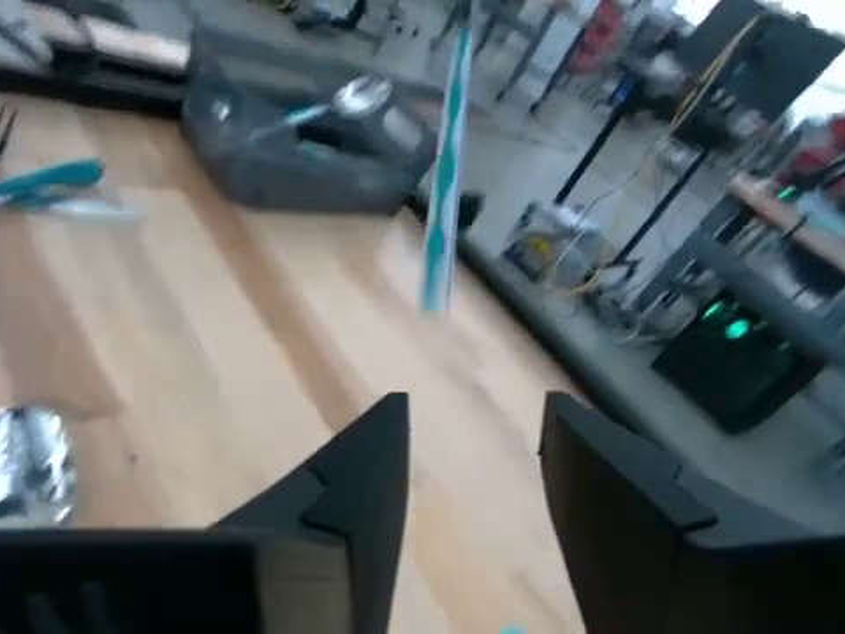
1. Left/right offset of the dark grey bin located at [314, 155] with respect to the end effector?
Left 97 mm
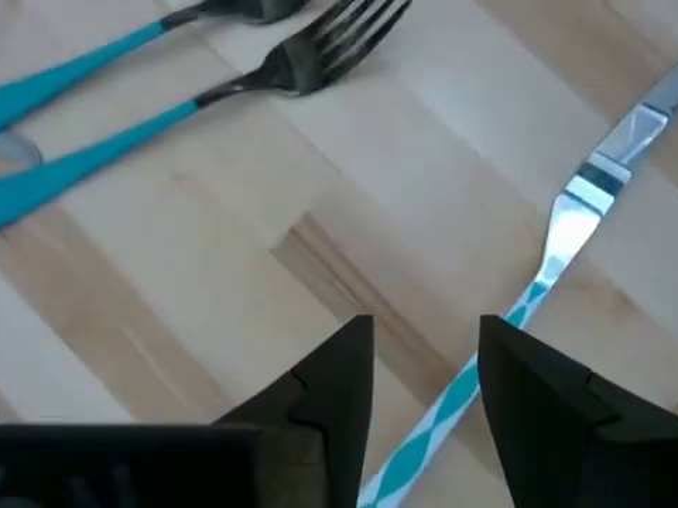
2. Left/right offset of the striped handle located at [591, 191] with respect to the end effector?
Right 69 mm
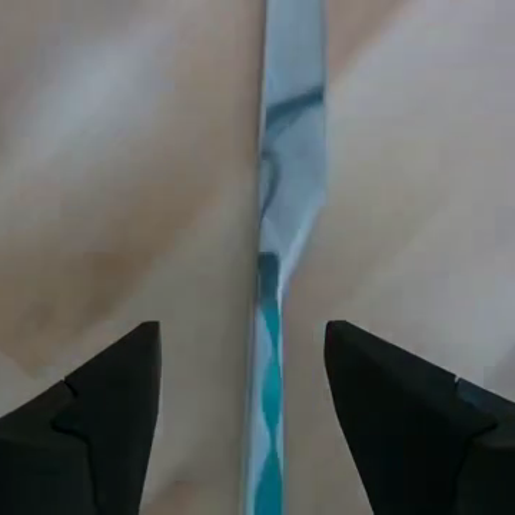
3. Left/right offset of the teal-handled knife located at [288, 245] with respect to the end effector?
Right 13 mm
